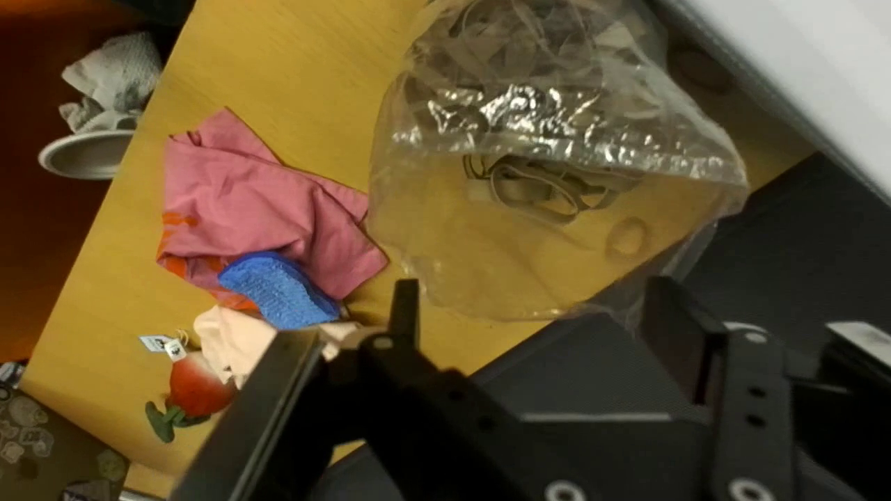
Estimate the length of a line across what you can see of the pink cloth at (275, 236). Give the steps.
Real span ~ 21.0 cm
Opposite edges: (165, 169), (356, 287)
Span in pixels = sqrt((356 - 165)**2 + (287 - 169)**2) = 225 px
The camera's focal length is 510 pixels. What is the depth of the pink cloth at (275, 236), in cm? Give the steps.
Depth = focal length * real span / span in pixels = 510 * 21.0 / 225 = 47.6 cm
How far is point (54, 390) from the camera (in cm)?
76.6
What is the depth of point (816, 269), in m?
0.422
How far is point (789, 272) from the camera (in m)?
0.437
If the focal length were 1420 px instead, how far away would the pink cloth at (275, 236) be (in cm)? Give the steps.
Depth = focal length * real span / span in pixels = 1420 * 21.0 / 225 = 132.5 cm
